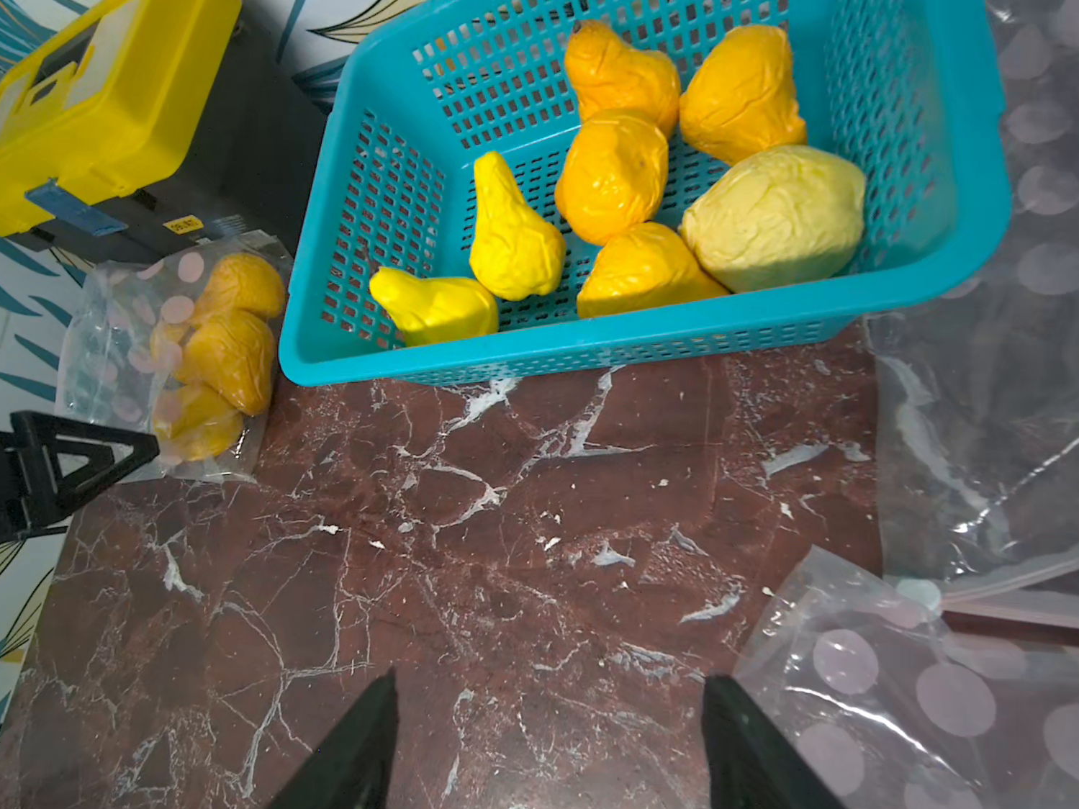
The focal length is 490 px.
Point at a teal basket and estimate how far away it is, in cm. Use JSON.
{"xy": [456, 85], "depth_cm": 37.5}
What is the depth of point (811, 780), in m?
0.068
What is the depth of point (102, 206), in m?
0.441
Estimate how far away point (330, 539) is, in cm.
38.6
